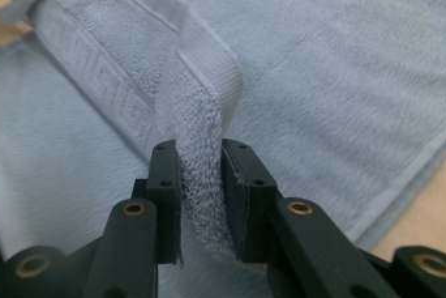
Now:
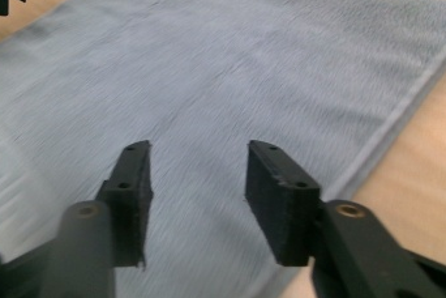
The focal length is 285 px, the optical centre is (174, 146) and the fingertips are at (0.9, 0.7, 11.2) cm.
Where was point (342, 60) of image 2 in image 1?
[429, 32]
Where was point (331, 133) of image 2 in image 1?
[425, 95]
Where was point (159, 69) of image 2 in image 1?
[237, 35]
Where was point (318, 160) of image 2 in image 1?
[415, 117]
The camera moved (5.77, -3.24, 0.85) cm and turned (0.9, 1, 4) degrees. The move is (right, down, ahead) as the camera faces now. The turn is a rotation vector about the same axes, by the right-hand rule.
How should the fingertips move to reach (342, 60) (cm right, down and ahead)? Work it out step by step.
Same point in image 1: (429, 32)
Lens distortion: small
Without the rotation = (429, 32) rotated by (-0.9, -1, -4) degrees = (410, 22)
Parallax in x = 410 - 342 = 68 px
Pixels from centre = 410 - 174 = 236 px
Depth = (focal length · move right - pixels from centre · move ahead) / parallax = (285 · 5.77 - 236 · 0.85) / 68 = (1644.45 - 200.6) / 68 = 1443.85 / 68 = 21.2 cm
Right of the camera = (x - centre x) · depth / focal length = (342 - 174) · 21.2 / 285 = 12.5 cm
Down from the camera = (y - centre y) · depth / focal length = (60 - 146) · 21.2 / 285 = -6.4 cm
From the fingertips = (right, down, depth) - fingertips = (12.5, -6.4, 21.2) - (0.9, 0.7, 11.2) = (11.6, -7.1, 10.0) cm
Would closing now pinch that exact spot? no
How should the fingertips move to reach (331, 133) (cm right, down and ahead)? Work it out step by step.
Same point in image 1: (425, 95)
Lens distortion: small
Without the rotation = (425, 95) rotated by (-0.9, -1, -4) degrees = (412, 83)
Parallax in x = 412 - 331 = 81 px
Pixels from centre = 412 - 174 = 238 px
Depth = (focal length · move right - pixels from centre · move ahead) / parallax = (285 · 5.77 - 238 · 0.85) / 81 = (1644.45 - 202.3) / 81 = 1442.15 / 81 = 17.8 cm
Right of the camera = (x - centre x) · depth / focal length = (331 - 174) · 17.8 / 285 = 9.8 cm
Down from the camera = (y - centre y) · depth / focal length = (133 - 146) · 17.8 / 285 = -0.8 cm
From the fingertips = (right, down, depth) - fingertips = (9.8, -0.8, 17.8) - (0.9, 0.7, 11.2) = (8.9, -1.5, 6.6) cm
Would closing now pinch that exact spot? no
